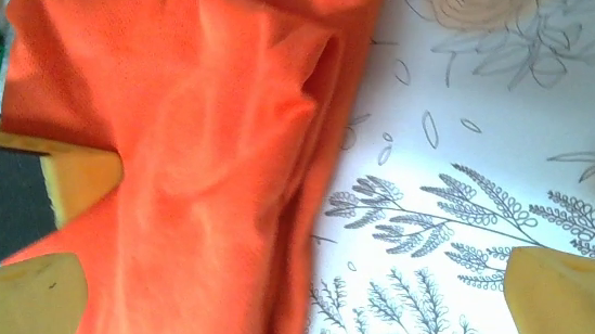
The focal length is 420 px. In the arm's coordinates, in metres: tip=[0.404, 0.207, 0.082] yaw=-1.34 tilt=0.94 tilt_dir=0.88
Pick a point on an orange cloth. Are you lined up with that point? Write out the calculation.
Orange cloth: pixel (218, 76)
Going straight down, the gripper lands at: (420, 251)
Gap right in the picture: about -0.060 m
Gap up in the picture: about 0.068 m
Picture right, in the arm's axes = (cos(yaw), sin(yaw)) = (cos(-1.34), sin(-1.34)) = (0.229, -0.973)
Picture up, in the arm's axes = (-sin(yaw), cos(yaw)) = (0.973, 0.229)
Move = gap right * picture right + gap up * picture up = -0.060 * (0.229, -0.973) + 0.068 * (0.973, 0.229) = (0.052, 0.074) m
Goal = tip + move = (0.404, 0.207) + (0.052, 0.074) = (0.456, 0.281) m
Length of the move = sqrt(0.052^2 + 0.074^2) = 0.090 m
Lined up (within 0.02 m)? 0.090 >= 0.02, so no
